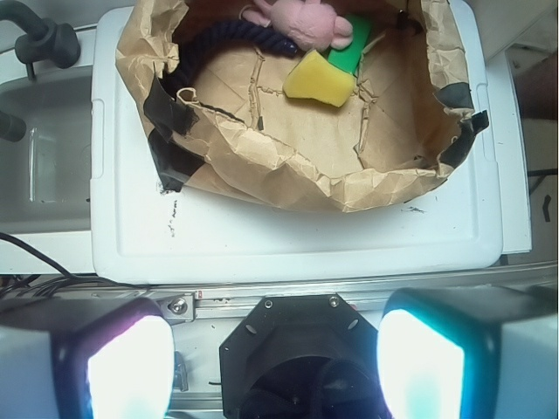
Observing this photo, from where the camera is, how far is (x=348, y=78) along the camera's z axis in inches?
10.58

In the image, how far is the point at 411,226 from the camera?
0.934ft

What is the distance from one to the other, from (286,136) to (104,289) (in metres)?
0.250

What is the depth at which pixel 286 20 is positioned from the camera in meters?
0.265

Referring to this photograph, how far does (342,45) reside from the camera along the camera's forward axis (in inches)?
10.73

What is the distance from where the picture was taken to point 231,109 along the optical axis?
28.5 centimetres

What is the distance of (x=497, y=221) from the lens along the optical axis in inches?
11.03

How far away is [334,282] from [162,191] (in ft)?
0.643

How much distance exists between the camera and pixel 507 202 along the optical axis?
28.4cm

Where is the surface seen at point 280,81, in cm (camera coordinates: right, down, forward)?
(1.5, -13.3, 28.8)

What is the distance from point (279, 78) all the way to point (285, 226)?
5.86 inches

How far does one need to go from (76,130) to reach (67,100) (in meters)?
0.039

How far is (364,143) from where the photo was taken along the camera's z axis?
283 mm

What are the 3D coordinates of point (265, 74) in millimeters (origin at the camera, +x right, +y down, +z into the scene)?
(0, -141, 288)

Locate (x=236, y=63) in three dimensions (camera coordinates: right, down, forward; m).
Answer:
(-0.030, -0.153, 0.287)

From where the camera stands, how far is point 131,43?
7.71 inches

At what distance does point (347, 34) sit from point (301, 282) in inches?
9.68

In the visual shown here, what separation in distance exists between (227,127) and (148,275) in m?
0.180
